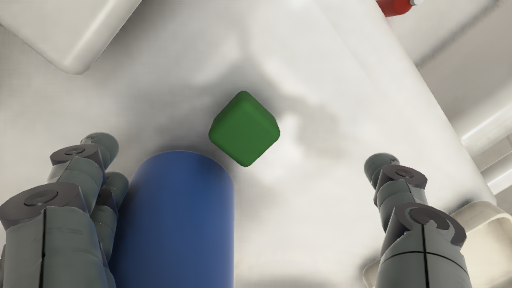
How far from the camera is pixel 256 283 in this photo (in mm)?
230

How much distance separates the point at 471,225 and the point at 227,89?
22.1cm

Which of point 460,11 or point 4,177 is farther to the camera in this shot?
point 460,11

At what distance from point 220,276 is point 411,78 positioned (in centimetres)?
18.0

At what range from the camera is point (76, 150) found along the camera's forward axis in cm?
9.4

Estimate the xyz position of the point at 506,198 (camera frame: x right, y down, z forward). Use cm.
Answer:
(140.8, 30.6, 129.9)

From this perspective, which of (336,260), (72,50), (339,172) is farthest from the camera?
(336,260)

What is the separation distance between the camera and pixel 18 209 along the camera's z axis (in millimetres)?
60

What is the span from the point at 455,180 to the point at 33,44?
11.43 inches

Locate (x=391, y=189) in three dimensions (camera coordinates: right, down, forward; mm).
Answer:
(57, 19, 97)

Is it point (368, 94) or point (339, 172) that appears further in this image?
point (339, 172)

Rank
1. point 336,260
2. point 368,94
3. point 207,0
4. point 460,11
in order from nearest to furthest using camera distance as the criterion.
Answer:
1. point 207,0
2. point 368,94
3. point 336,260
4. point 460,11

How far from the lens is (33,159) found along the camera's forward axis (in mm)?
165

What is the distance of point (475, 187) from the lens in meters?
0.205

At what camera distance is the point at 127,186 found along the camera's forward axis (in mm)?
126

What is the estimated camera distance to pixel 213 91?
0.153m

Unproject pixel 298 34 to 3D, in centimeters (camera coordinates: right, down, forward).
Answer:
(2.6, -6.7, 14.1)

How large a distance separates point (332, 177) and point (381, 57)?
9.3 cm

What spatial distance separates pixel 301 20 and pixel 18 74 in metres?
0.176

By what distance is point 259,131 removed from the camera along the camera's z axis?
13.0 cm

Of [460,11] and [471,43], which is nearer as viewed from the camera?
[471,43]

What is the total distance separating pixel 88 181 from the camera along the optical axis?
8.0cm

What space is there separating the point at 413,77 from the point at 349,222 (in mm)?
128
